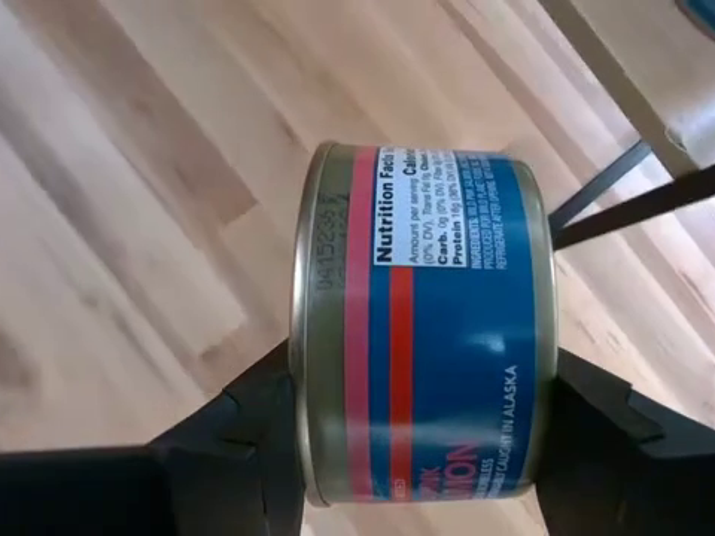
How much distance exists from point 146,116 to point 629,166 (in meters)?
0.31

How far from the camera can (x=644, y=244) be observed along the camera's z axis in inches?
12.61

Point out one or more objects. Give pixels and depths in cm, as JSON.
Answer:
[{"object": "blue-and-red labelled tin", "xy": [419, 322], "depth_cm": 7.9}]

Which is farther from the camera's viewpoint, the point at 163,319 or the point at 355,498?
the point at 163,319

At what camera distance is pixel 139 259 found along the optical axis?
26.7 centimetres

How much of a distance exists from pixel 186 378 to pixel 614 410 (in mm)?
236

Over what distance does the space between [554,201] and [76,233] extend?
0.943 ft

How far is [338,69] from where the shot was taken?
11.92 inches

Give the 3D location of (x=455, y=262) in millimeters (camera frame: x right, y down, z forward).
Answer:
(17, -1, 82)

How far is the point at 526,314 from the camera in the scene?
0.08 metres

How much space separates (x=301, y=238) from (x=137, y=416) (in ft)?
0.71

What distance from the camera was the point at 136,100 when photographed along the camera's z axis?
28.0cm

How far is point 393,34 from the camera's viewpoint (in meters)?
0.31

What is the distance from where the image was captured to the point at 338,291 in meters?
0.08

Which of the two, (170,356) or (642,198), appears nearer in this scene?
(642,198)

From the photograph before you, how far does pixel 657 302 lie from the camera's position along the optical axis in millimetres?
315

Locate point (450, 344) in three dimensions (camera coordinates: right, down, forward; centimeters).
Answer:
(1.5, 1.3, 7.9)

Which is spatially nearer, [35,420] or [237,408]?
[237,408]
